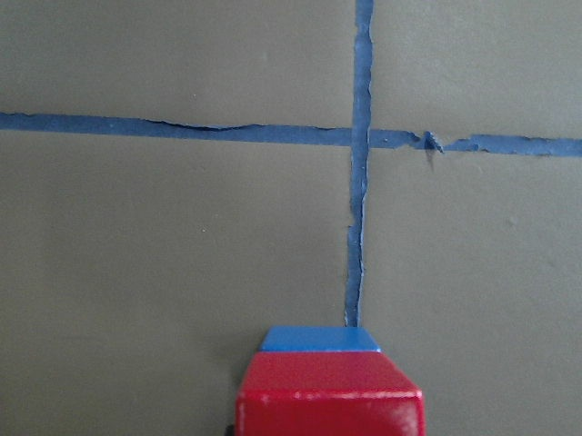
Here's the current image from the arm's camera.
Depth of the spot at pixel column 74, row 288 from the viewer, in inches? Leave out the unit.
8.7

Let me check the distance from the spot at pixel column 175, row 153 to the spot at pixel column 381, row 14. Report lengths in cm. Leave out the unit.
13.5

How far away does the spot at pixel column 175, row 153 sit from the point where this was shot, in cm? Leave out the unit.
22.7

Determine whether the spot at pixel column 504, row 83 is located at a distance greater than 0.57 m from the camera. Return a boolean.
False

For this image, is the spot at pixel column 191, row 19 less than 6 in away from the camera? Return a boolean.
False

